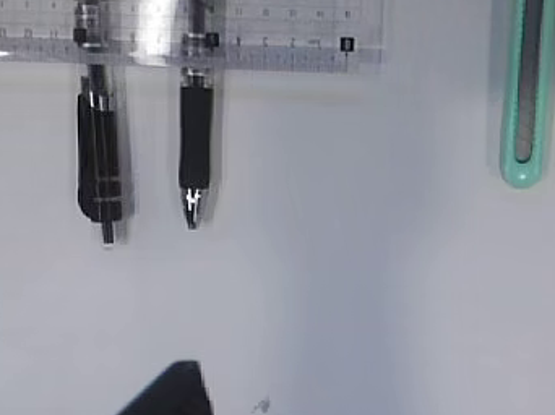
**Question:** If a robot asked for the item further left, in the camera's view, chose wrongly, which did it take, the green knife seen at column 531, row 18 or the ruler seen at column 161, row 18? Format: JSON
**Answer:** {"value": "the green knife"}

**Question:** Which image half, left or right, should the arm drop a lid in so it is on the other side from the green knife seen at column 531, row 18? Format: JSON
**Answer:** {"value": "left"}

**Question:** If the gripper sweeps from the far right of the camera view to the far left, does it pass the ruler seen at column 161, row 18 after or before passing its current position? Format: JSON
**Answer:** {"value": "after"}

